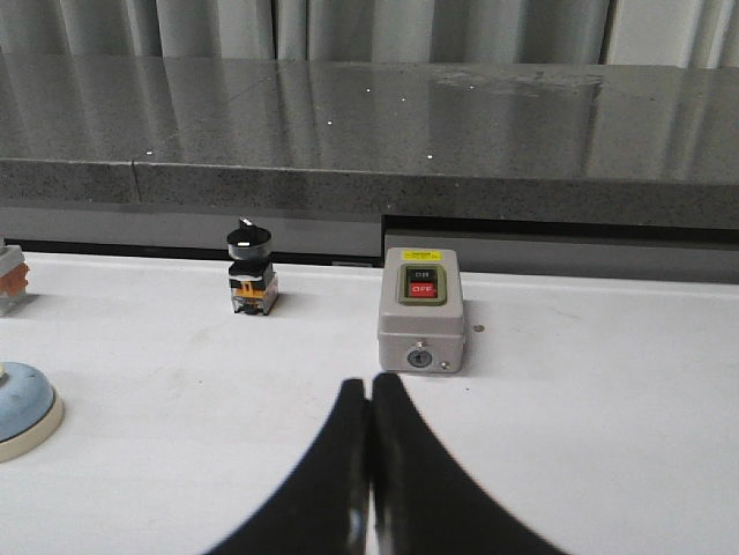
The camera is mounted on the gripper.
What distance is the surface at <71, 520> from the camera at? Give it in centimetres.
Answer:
29.6 cm
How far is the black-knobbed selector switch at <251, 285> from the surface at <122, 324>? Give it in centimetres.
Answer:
10.7 cm
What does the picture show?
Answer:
A dark gripper points toward a white surface holding a grey on/off switch box, a small black-knobbed part, a round blue-topped disc and another part cut off at the left edge, with a dark stone-like slab behind them.
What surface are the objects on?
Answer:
They are on a smooth, plain white surface.
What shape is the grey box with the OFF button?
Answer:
Rectangular with rounded edges
